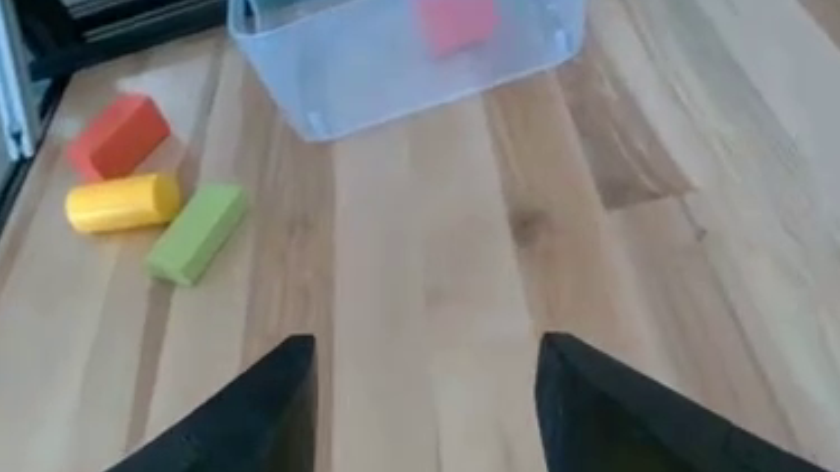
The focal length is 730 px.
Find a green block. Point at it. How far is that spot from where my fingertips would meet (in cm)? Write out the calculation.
Where the fingertips would meet: at (429, 365), depth ≈ 10.9 cm
Green block: at (187, 247), depth ≈ 38.0 cm
Ahead = object depth - fingertip depth = 38.0 - 10.9 = 27.1 cm
Right of the fingertips ≈ -10.1 cm
Down from the fingertips ≈ -1.6 cm
Distance = √(ahead² + right² + down²) = √(27.1² + (-10.1)² + (-1.6)²) = 29.0 cm
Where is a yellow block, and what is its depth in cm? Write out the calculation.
Pixel: (117, 204)
Edge pixels: (65, 212), (181, 195)
Size in the image = √((181 - 65)² + (212 - 195)²) = 117 px
Real size ≈ 6.9 cm
Distance from the camera = focal length · real size / size in the image = 730 · 6.9 / 117 = 43.1 cm
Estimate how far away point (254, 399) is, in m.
0.081
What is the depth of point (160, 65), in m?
0.558
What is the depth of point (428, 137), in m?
0.402
